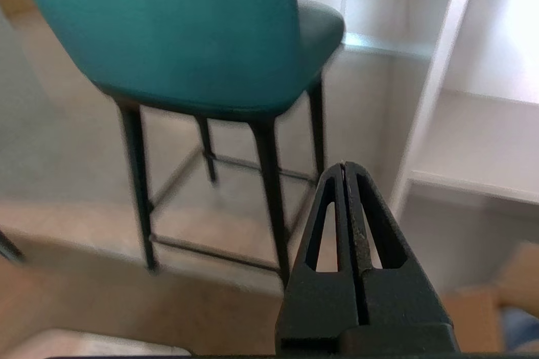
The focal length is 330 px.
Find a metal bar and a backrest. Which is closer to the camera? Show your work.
Metal bar: at (162, 240), depth ≈ 82.1 cm
Backrest: at (191, 50), depth ≈ 41.4 cm
Compare the depths: 41.4 < 82.1
Closer to the camera: backrest
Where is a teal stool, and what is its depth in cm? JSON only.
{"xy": [219, 58], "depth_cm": 41.9}
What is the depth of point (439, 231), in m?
0.902
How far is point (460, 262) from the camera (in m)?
0.828
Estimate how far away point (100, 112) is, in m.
1.457
